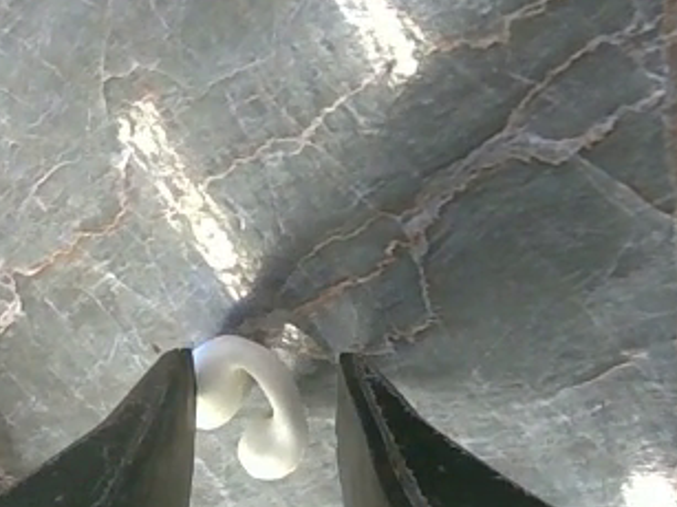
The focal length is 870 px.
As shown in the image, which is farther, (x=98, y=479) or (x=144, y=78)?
(x=144, y=78)

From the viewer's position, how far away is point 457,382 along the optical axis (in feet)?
0.486

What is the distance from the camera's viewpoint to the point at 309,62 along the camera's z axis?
12.9 cm

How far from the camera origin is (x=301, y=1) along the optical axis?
0.125 meters

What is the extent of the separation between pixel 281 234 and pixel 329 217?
10 mm

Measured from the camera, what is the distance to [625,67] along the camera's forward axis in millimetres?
113

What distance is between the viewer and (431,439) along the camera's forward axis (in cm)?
10.4

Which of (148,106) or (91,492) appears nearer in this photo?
(91,492)

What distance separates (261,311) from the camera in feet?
0.515

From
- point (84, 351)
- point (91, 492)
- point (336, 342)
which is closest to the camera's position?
point (91, 492)

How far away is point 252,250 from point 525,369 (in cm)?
5.0

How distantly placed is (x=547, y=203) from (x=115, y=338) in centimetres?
9.4

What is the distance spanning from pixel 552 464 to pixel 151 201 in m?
0.083

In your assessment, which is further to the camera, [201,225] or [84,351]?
[84,351]

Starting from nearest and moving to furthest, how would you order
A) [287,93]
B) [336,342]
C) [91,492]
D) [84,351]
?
[91,492] < [287,93] < [336,342] < [84,351]

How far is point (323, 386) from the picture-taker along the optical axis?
0.160 metres

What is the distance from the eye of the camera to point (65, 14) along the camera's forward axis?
0.463 feet

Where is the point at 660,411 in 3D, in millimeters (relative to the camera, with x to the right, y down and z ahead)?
(49, 24, 136)

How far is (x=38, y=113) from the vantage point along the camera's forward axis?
15.4 centimetres

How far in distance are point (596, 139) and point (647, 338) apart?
32mm

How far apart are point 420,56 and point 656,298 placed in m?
0.049

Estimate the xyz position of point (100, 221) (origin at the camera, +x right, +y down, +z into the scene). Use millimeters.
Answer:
(-45, -6, 161)

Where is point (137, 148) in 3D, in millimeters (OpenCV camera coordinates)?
(-35, -18, 149)
